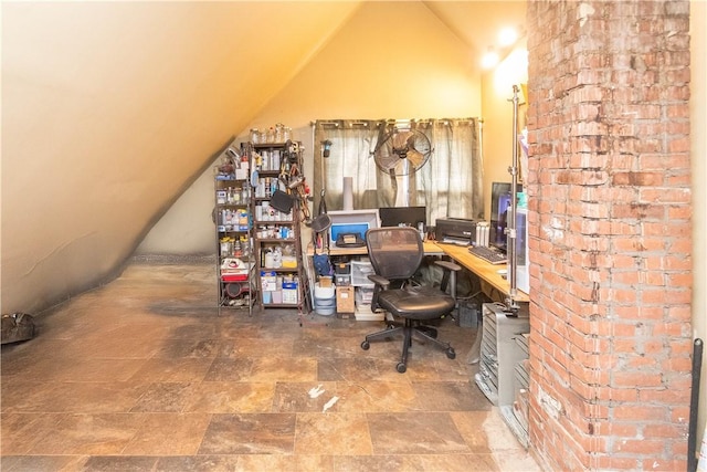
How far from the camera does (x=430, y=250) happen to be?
14.1ft

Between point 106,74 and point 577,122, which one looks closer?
point 577,122

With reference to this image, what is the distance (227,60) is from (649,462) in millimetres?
3496

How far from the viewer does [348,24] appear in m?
5.14

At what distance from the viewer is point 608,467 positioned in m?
1.76

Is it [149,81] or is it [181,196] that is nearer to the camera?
[149,81]

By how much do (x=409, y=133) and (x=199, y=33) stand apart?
2798 millimetres

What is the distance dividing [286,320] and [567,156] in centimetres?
333

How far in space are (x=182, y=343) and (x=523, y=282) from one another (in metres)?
2.85

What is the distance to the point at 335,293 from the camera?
4645 millimetres

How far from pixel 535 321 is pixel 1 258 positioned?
11.9 feet

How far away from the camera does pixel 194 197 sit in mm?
6242

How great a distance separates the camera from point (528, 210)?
7.30 feet

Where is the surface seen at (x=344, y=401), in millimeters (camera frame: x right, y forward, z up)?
(-59, 2793, -1035)

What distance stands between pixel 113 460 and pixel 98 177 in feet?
6.99

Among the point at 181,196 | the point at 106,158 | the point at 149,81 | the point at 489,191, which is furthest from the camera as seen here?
the point at 181,196

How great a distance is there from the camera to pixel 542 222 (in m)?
2.08

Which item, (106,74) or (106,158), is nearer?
(106,74)

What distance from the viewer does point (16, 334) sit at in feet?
12.4

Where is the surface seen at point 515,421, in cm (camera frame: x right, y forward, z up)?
(90, 247, -103)

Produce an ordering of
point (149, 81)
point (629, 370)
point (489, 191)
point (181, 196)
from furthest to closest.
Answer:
point (181, 196), point (489, 191), point (149, 81), point (629, 370)

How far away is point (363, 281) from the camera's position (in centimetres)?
454

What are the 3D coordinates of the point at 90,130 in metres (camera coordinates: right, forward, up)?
(-1.60, 2.72, 0.64)
